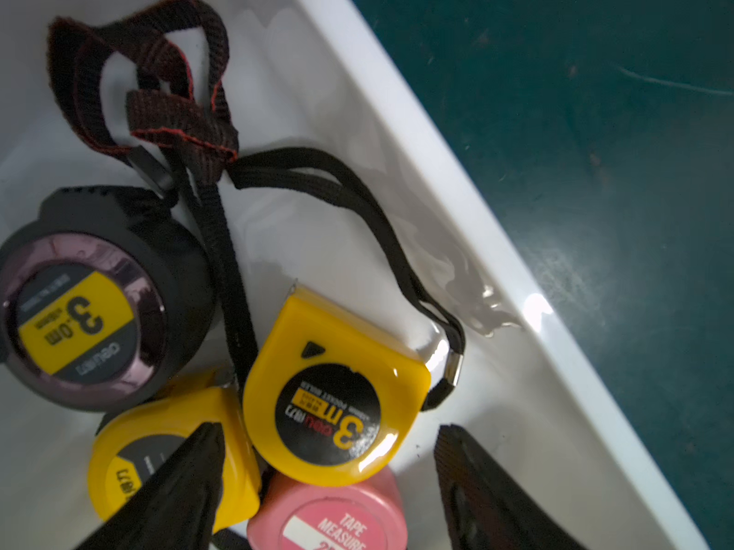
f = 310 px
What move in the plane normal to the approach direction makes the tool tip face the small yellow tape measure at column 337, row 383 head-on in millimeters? Right 2 mm, then up 9 mm
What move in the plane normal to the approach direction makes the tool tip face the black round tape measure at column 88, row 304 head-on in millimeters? Left 68 mm, then up 41 mm
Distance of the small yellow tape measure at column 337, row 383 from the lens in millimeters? 103 mm
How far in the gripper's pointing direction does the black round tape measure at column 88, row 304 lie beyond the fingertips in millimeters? 10 mm
